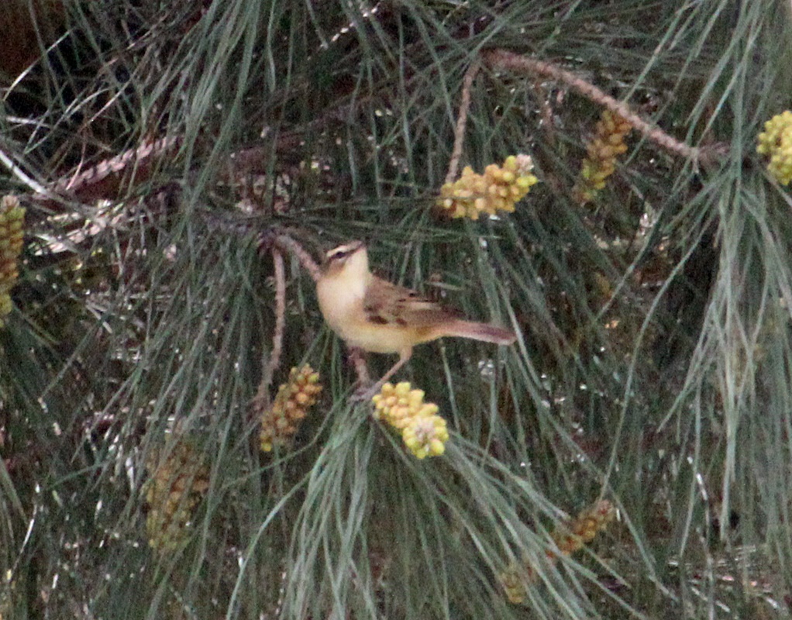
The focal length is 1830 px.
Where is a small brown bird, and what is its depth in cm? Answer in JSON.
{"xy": [387, 311], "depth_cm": 105.0}
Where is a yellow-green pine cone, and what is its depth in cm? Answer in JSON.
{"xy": [173, 494], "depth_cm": 99.6}
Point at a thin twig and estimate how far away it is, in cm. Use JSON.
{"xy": [590, 94], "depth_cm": 97.0}
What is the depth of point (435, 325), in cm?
101.7
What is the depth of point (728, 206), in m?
0.929
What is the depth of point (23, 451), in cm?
108.3
